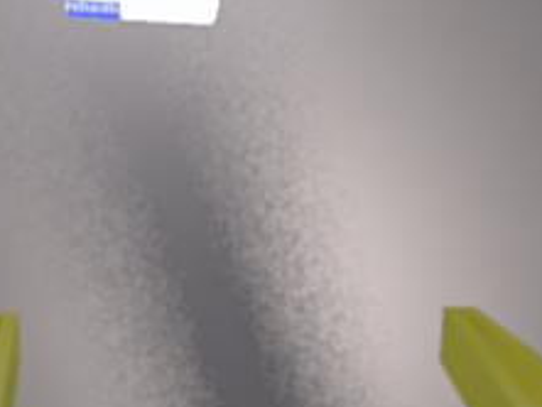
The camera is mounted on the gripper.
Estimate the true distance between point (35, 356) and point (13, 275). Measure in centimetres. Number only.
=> 3.3
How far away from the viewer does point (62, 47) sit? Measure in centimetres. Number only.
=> 38.0
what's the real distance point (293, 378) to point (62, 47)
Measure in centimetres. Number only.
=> 15.2
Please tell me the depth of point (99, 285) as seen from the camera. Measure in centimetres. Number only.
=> 40.7
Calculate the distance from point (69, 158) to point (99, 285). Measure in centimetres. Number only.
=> 5.0
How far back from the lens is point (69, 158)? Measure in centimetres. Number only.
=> 39.2
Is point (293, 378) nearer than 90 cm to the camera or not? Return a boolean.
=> true
